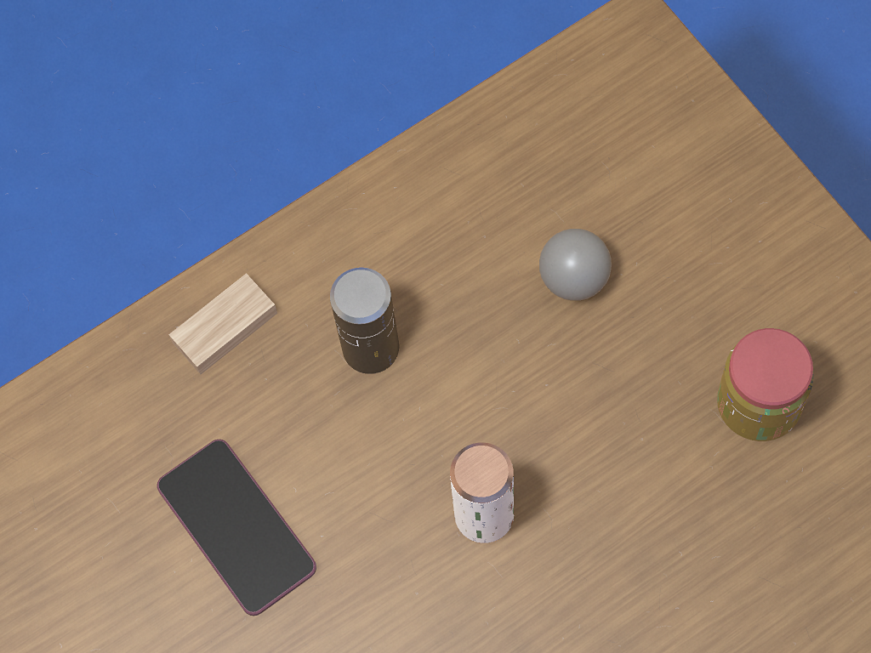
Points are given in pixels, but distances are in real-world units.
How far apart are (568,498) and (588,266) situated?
0.211 m

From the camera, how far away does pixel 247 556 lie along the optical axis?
5.700ft

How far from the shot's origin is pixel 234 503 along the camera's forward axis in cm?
175.6

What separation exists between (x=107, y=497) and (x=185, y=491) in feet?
0.240

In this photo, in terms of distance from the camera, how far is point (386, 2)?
264.3cm

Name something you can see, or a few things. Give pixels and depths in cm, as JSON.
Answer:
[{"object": "ball", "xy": [575, 264], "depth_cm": 176.8}, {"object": "can", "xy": [482, 491], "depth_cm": 162.0}]

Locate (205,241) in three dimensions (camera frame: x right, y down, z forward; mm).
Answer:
(-298, -109, 2523)

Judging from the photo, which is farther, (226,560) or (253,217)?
(253,217)

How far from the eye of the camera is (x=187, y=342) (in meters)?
1.801

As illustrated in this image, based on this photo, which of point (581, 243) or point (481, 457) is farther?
point (581, 243)

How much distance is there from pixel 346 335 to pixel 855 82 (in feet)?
3.633

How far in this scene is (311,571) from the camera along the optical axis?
1.730 metres

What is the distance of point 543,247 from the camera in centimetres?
180.1

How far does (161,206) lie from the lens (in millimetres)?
2544

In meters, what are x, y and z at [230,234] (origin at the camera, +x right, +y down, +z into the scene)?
(-0.266, -0.119, 2.526)

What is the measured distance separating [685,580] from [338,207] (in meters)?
0.484

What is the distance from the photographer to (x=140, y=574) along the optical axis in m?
1.744

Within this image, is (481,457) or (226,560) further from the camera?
(226,560)
